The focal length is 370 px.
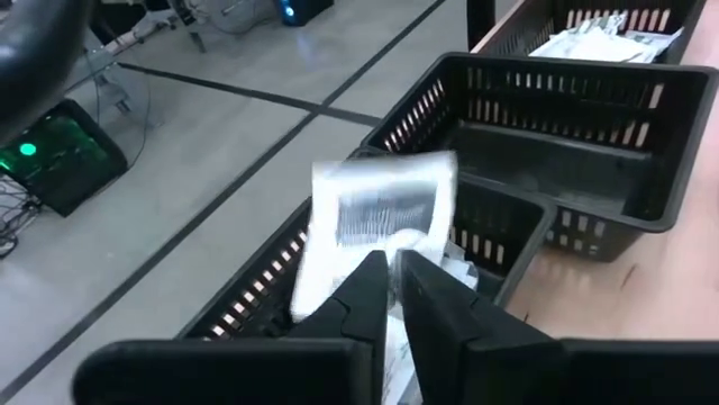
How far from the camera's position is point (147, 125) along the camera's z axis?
242.7 cm

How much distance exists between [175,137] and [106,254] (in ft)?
2.81

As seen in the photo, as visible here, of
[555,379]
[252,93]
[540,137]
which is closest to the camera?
[555,379]

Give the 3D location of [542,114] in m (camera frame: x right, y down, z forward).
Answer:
(0.124, -0.063, 0.248)

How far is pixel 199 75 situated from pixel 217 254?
1.97 metres

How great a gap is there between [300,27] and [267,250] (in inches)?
125.58

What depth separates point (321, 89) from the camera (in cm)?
212.9

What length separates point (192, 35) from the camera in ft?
10.56

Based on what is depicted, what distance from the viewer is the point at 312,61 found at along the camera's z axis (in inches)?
95.62

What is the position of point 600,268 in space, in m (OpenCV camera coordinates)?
(0.124, 0.032, 0.188)

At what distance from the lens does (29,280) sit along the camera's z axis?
5.330 ft

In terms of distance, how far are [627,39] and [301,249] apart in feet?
0.89

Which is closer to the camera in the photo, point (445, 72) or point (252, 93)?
point (445, 72)

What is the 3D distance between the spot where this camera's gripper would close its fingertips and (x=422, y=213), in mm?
27

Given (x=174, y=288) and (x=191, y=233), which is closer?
(x=174, y=288)

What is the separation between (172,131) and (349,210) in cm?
246.4

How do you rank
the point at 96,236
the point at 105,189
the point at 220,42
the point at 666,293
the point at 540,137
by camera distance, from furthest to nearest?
the point at 220,42 → the point at 105,189 → the point at 96,236 → the point at 540,137 → the point at 666,293

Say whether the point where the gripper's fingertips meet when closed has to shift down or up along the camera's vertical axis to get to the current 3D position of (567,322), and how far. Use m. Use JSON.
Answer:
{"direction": "down", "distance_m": 0.037}

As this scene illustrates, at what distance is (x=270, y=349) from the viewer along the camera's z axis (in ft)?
0.11

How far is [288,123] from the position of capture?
195.3 centimetres

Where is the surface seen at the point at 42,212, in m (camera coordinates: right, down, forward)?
(-1.772, 0.033, 1.993)

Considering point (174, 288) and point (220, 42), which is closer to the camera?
point (174, 288)

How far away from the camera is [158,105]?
2591 millimetres

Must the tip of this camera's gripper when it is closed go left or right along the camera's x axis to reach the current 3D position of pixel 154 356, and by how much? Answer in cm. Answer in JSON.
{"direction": "left", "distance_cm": 3.0}

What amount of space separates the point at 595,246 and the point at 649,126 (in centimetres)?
9.0

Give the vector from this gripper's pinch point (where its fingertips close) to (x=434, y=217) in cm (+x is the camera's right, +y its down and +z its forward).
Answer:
(1.5, -1.5, 1.6)

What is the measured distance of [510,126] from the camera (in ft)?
0.88
